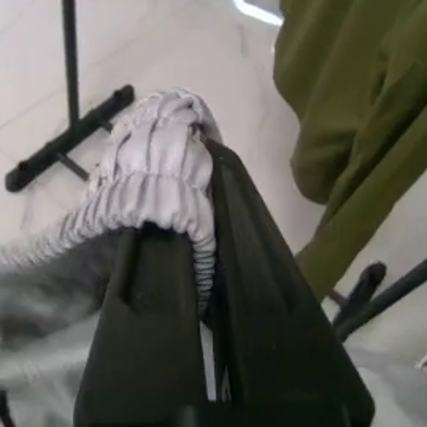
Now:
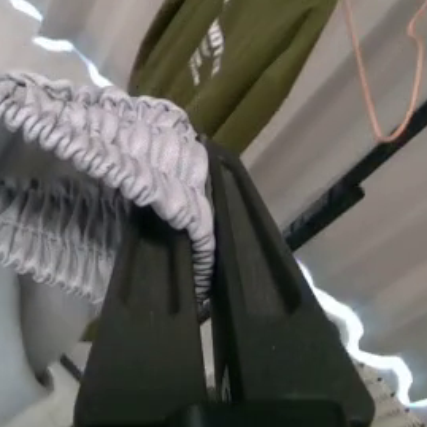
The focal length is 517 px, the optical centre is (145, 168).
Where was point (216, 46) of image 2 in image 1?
out of view
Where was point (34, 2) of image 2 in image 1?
out of view
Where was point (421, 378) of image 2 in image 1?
out of view
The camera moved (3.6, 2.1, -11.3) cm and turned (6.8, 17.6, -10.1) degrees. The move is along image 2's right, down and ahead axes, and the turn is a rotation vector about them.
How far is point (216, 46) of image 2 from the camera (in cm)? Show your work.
Same point in image 1: out of view, so can't triangulate
Depth by eye ≈ 63.8 cm
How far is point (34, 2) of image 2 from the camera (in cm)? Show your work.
Same point in image 1: out of view, so can't triangulate
Depth by eye ≈ 178.1 cm
